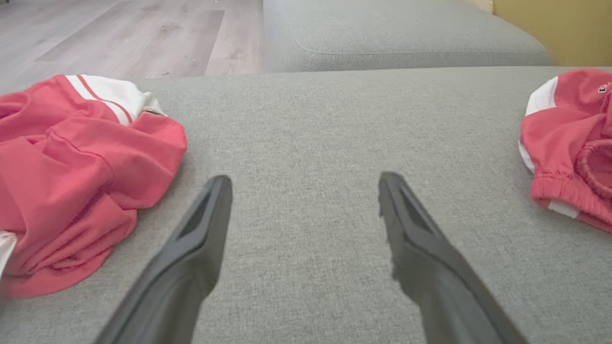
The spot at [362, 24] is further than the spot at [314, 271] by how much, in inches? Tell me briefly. Just about 20.7 inches.
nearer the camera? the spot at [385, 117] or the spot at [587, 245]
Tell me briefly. That would be the spot at [587, 245].
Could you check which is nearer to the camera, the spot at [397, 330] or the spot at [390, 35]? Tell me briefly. Looks like the spot at [397, 330].
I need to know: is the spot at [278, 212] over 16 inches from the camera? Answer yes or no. No
